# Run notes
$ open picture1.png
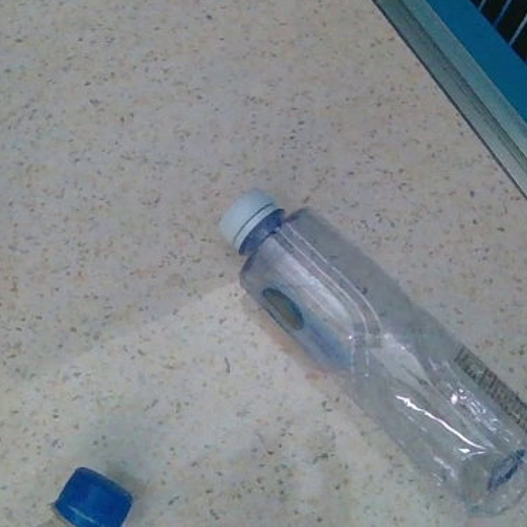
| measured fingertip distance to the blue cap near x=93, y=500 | 7.0 inches |
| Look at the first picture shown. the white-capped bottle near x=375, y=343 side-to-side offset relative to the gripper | right by 2.2 inches |
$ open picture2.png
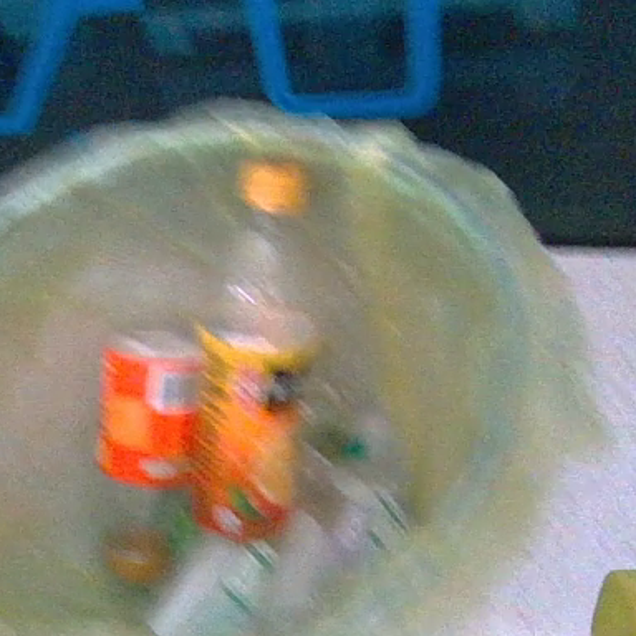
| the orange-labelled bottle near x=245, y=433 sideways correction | left by 0.4 inches |
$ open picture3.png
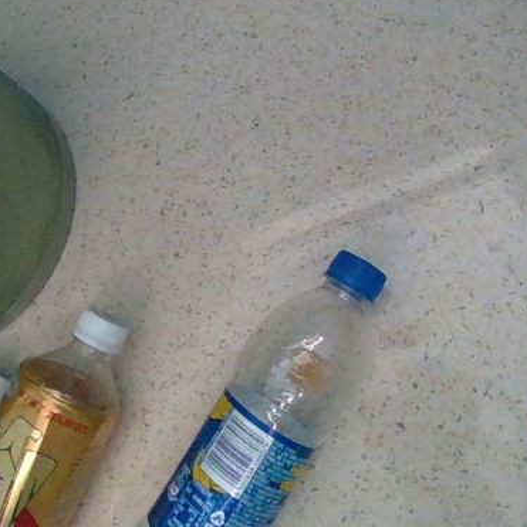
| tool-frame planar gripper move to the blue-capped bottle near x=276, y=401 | right by 0.4 inches; down by 5.5 inches |
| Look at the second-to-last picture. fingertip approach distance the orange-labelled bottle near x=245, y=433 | 8.7 inches |
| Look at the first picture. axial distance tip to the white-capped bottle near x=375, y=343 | 4.9 inches |
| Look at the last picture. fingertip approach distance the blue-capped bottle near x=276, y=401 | 5.2 inches |
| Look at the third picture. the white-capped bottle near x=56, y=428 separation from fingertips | 9.6 inches |
